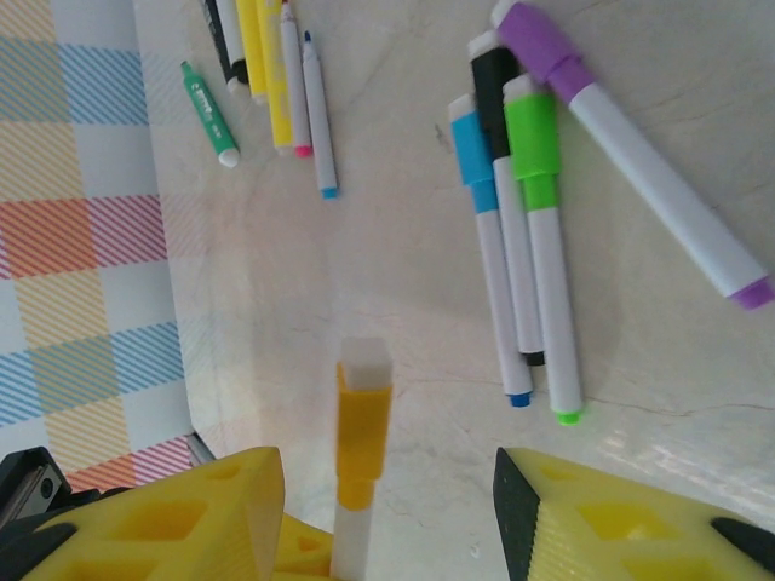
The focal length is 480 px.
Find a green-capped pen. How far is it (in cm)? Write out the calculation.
Location: (547, 272)
Edges: (526, 75), (563, 424)
Size in the image = sqrt((563 - 526)**2 + (424 - 75)**2) = 351 px
Real size ~ 11.4 cm
Depth = focal length * real size / size in the image = 480 * 11.4 / 351 = 15.6 cm
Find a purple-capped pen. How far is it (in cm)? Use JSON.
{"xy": [642, 182], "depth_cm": 12.6}
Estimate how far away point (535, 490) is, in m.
0.070
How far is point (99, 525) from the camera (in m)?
0.062
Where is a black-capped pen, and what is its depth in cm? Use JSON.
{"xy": [515, 285], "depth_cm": 16.5}
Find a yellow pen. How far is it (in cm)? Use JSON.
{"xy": [260, 73], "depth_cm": 28.1}
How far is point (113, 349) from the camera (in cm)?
61.4
